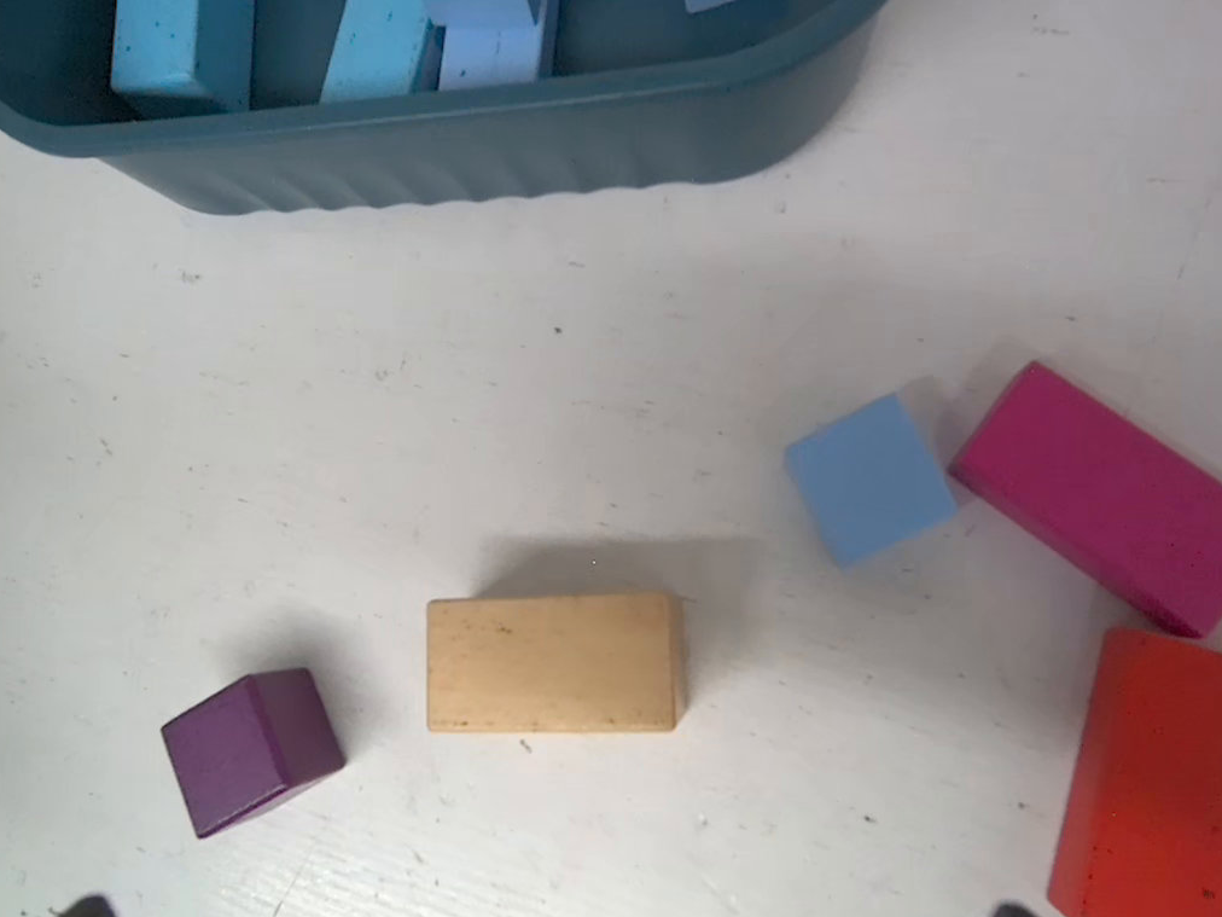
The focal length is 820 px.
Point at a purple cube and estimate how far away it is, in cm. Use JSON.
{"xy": [252, 742], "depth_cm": 20.3}
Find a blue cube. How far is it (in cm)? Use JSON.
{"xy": [865, 470], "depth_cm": 19.4}
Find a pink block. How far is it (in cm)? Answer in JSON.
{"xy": [1115, 500], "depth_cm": 18.1}
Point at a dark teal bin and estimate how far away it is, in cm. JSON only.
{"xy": [680, 97], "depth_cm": 16.4}
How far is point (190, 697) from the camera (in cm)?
24.3
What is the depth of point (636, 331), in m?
0.226
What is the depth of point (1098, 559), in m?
0.181
